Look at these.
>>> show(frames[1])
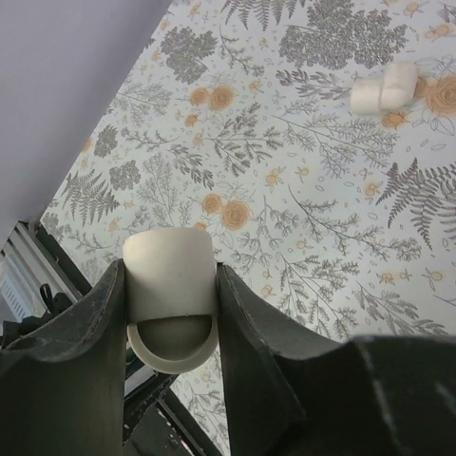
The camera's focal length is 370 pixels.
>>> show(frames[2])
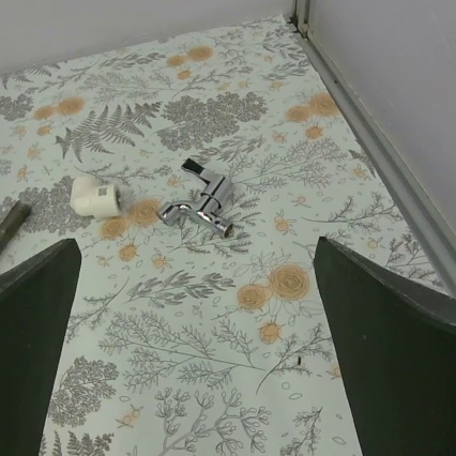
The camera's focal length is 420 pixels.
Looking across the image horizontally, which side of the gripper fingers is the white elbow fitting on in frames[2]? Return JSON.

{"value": "left"}

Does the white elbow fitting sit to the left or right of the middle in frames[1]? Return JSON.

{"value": "right"}

